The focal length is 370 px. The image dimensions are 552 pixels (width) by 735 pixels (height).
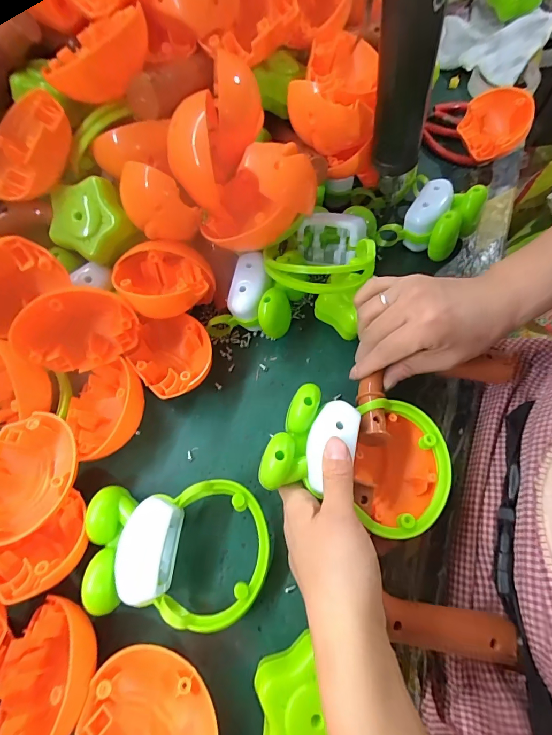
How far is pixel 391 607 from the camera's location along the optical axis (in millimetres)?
244

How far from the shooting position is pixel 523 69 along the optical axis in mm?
521

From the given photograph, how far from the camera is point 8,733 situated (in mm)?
232

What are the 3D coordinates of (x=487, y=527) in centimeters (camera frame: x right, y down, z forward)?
(16.5, 12.5, 28.7)

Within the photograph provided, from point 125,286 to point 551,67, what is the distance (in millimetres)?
1201

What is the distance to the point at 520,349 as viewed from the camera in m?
0.35

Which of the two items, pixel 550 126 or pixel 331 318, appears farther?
pixel 550 126

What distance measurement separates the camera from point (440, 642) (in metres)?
0.24

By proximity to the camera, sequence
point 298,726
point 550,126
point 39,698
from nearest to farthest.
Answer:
point 298,726, point 39,698, point 550,126

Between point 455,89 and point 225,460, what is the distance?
601 millimetres

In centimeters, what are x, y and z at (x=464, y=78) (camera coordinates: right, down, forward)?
(26.7, -40.9, 52.1)

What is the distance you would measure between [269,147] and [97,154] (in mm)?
144

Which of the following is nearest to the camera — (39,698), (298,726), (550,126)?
(298,726)

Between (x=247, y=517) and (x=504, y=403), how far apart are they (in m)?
0.24

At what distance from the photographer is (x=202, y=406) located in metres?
0.34

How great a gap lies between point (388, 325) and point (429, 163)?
11.39 inches

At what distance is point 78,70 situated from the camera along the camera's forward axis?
25.6cm

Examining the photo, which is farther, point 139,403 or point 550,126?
point 550,126

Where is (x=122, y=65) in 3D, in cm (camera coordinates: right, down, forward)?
(-10.7, -21.0, 25.6)

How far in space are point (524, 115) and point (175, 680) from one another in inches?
25.26

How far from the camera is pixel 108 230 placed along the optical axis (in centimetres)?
30.0

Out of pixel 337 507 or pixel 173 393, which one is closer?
pixel 337 507

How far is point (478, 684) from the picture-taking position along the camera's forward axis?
0.26m
